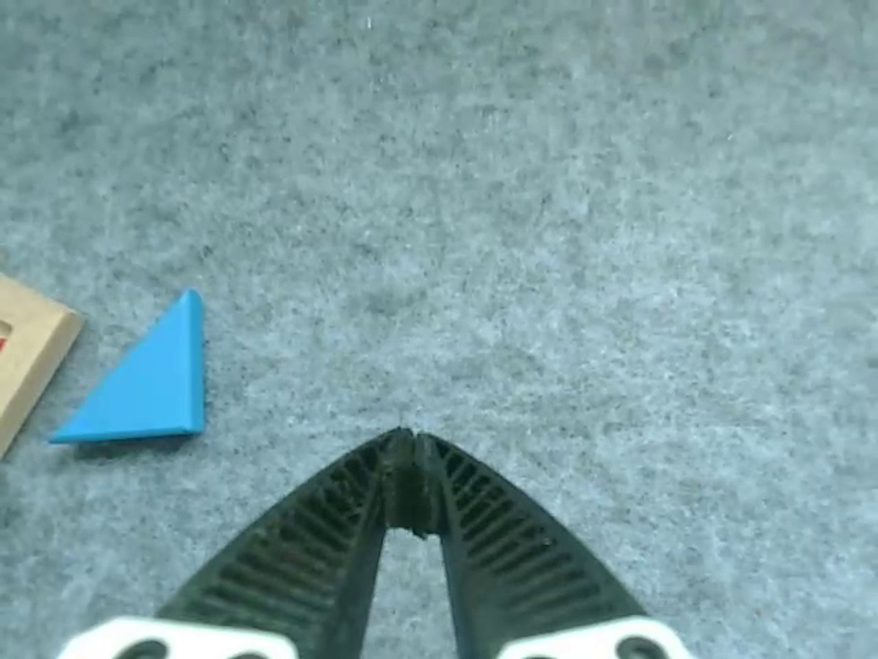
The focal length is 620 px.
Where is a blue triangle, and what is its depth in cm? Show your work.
Location: (151, 397)
Opposite edges: (119, 364), (193, 433)
Span in the image = sqrt((193 - 119)^2 + (433 - 364)^2) = 101 px
Real span ≈ 2.5 cm
Depth = focal length * real span / span in the image = 620 * 2.5 / 101 = 15.3 cm
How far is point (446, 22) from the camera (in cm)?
17.6
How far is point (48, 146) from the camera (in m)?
0.168
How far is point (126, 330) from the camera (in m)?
0.158
